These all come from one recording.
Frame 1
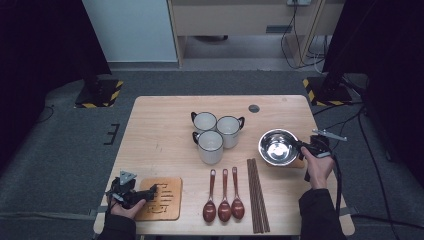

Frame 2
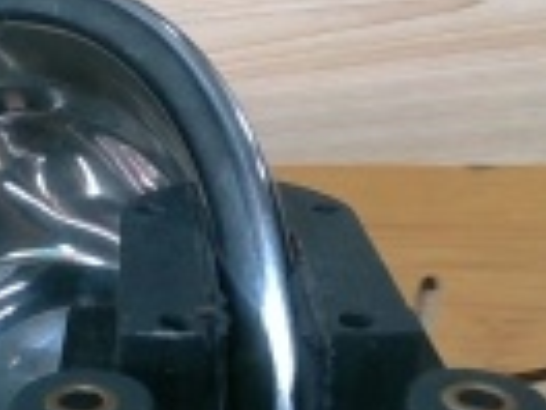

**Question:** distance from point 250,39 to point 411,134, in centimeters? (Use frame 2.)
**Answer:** 6.0 cm.

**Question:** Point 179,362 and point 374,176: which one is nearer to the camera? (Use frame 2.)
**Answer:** Point 179,362.

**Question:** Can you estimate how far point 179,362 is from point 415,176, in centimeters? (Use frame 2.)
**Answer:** 14.1 cm.

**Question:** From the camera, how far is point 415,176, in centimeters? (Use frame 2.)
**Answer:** 20.8 cm.

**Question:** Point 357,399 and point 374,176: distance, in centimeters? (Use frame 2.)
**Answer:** 13.6 cm.

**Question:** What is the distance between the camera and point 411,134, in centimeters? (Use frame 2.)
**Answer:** 21.8 cm.

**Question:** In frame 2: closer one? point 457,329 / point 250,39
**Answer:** Point 457,329.

